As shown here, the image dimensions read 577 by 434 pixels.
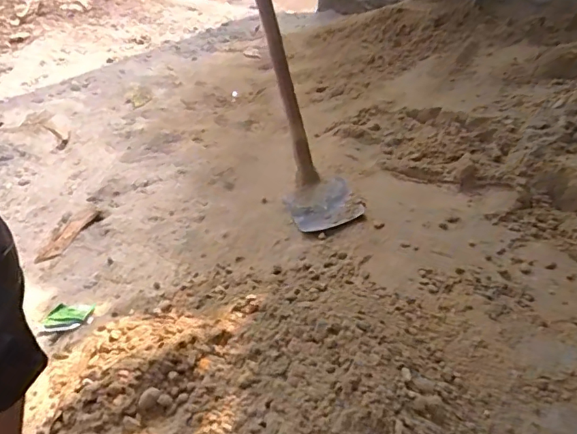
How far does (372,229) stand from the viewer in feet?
3.806

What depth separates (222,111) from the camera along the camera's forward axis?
1874 millimetres

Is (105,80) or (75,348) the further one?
(105,80)

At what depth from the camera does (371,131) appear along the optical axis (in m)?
1.537

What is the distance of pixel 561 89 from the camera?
5.232 ft

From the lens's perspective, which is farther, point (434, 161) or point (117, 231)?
point (434, 161)

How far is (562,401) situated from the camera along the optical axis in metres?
0.801

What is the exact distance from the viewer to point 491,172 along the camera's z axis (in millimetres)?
1268

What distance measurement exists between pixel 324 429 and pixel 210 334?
0.926 feet

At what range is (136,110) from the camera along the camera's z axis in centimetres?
184.5

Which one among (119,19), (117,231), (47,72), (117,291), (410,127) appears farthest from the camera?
(119,19)

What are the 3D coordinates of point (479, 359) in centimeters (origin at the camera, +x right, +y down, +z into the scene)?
(32.2, 23.9, 85.8)

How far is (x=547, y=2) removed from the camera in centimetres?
247.9

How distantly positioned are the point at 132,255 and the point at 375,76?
1.325m

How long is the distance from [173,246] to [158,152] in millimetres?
517

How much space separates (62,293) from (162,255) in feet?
0.736

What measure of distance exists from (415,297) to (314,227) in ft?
1.031

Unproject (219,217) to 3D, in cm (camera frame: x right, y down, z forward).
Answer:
(-16.9, 0.1, 125.2)

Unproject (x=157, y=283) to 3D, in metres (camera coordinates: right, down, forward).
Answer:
(-0.277, 0.140, 1.078)

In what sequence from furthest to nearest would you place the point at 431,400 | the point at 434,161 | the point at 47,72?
the point at 47,72 > the point at 434,161 > the point at 431,400

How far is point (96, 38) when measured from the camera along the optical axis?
8.071ft

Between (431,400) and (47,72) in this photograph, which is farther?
(47,72)

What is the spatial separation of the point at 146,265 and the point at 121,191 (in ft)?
1.089
